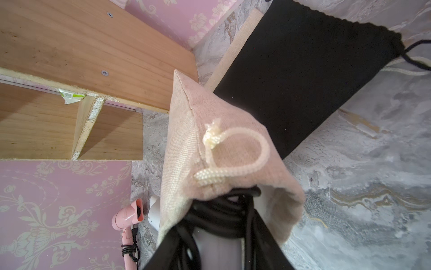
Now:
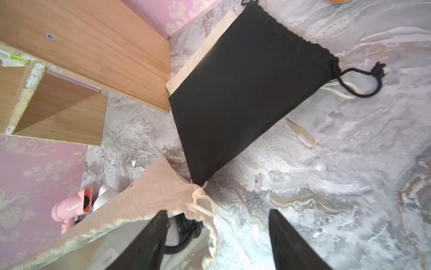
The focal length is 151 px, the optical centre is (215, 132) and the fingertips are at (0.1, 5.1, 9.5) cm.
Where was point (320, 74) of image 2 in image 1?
[379, 54]
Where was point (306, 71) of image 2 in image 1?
[359, 55]
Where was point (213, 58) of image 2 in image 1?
[244, 61]
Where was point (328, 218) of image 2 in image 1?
[413, 215]
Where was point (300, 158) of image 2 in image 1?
[364, 149]
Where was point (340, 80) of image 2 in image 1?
[406, 57]
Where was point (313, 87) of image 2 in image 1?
[372, 70]
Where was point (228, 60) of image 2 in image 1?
[261, 60]
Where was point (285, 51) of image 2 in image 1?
[327, 38]
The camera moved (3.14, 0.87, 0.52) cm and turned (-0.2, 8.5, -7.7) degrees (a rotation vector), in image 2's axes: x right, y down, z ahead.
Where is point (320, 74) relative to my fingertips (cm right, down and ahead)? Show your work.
Match in image 1: (379, 54)
Lens distortion: small
With the camera's turn undone = (379, 54) rotated by (0.2, -8.5, 7.7) degrees = (344, 82)
Shift in x = 344 - 320 = 24 px
Pixels from centre = 344 - 215 = 129 px
Depth = (focal length * move right - pixels from centre * move ahead) / shift = (151 * 3.14 - 129 * 0.52) / 24 = (474.14 - 67.08) / 24 = 407.06 / 24 = 17.0 cm
Right of the camera ~ 11.8 cm
Down from the camera ~ -6.1 cm
Offset = (right, down, depth) - fingertips = (11.8, -6.1, 17.0) - (0.1, 5.1, 9.5) = (11.7, -11.2, 7.5) cm
If I closed now, would that point be between the fingertips? no
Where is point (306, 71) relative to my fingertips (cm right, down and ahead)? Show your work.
Match in image 1: (359, 55)
Lens distortion: small
With the camera's turn undone = (359, 55) rotated by (0.2, -8.5, 7.7) degrees = (329, 80)
Shift in x = 329 - 306 = 23 px
Pixels from centre = 329 - 215 = 114 px
Depth = (focal length * move right - pixels from centre * move ahead) / shift = (151 * 3.14 - 114 * 0.52) / 23 = (474.14 - 59.28) / 23 = 414.86 / 23 = 18.0 cm
Right of the camera ~ 10.8 cm
Down from the camera ~ -6.7 cm
Offset = (right, down, depth) - fingertips = (10.8, -6.7, 18.0) - (0.1, 5.1, 9.5) = (10.7, -11.8, 8.5) cm
If I closed now, would that point be between the fingertips? no
